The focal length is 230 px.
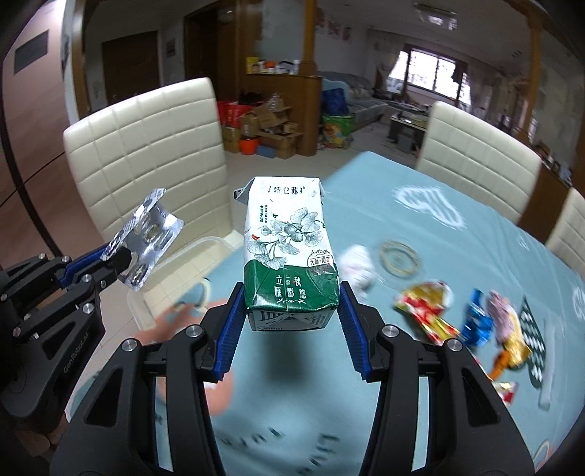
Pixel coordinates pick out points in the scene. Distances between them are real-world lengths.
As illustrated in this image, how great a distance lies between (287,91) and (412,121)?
1851 mm

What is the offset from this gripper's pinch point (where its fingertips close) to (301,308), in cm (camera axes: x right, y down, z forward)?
(0.3, -0.2, -2.8)

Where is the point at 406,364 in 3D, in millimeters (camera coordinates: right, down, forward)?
(35, 40, 55)

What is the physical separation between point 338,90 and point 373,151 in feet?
2.856

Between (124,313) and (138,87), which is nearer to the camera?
(124,313)

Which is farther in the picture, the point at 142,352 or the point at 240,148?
the point at 240,148

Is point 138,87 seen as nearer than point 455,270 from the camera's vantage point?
No

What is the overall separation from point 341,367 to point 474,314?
0.555ft

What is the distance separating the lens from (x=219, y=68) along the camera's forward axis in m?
2.056

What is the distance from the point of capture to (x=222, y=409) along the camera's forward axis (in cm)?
14.7

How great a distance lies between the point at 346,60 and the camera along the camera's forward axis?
3483 millimetres

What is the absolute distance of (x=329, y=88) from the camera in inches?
89.29

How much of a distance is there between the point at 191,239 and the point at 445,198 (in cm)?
68.6

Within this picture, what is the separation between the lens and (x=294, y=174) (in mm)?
1984

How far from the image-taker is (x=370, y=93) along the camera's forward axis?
424.9cm

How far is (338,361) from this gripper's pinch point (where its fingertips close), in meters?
0.111

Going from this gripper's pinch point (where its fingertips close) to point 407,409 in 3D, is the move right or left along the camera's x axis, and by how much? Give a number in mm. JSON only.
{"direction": "right", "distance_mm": 29}

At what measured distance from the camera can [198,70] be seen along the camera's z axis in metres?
2.533

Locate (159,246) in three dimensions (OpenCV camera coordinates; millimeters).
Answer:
(-106, 9, 159)

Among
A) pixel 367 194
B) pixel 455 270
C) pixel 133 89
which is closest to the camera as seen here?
pixel 455 270

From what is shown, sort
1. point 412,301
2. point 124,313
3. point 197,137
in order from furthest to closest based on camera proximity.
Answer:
1. point 124,313
2. point 197,137
3. point 412,301

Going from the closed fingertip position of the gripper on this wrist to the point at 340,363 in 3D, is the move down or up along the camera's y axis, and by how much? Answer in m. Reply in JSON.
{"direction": "down", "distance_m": 0.085}

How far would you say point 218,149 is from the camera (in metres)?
0.548

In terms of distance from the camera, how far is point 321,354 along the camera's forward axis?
193mm

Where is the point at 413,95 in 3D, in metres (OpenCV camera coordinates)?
(2.998, -3.438, 4.172)

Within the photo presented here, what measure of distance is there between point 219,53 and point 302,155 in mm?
1654

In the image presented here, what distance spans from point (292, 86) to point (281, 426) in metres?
2.363
